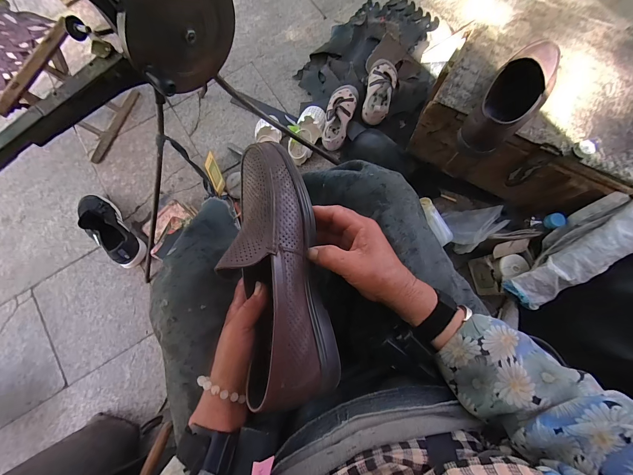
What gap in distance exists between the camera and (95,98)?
1.266ft

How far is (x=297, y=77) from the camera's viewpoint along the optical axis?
0.872 m

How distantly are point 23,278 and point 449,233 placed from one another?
117.5 cm

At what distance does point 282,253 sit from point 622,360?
0.697 metres

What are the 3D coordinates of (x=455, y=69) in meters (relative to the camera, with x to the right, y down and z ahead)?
(0.292, -0.353, 0.592)

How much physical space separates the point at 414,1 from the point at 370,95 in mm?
435

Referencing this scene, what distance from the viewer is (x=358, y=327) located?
37.5 cm

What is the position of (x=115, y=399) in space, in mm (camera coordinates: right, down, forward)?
(-526, 423, 736)

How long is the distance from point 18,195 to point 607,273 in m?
1.543

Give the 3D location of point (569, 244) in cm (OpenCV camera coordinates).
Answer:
(50.9, 1.4, 56.7)

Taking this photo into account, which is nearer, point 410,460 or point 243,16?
point 410,460

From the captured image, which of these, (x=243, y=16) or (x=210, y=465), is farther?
(x=243, y=16)

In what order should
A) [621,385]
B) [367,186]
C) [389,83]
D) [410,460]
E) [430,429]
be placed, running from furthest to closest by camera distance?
[389,83] > [621,385] > [367,186] > [430,429] > [410,460]

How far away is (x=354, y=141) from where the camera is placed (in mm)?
797

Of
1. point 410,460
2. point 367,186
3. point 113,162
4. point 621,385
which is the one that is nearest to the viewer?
point 410,460

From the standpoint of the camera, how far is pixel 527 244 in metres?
0.632

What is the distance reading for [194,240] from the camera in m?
0.392

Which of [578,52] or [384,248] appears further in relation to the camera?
[578,52]

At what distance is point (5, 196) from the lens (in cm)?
87.8

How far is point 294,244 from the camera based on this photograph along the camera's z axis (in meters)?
0.287

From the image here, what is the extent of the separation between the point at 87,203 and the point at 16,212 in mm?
303

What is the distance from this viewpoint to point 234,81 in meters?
0.902

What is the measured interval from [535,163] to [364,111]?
0.416 meters
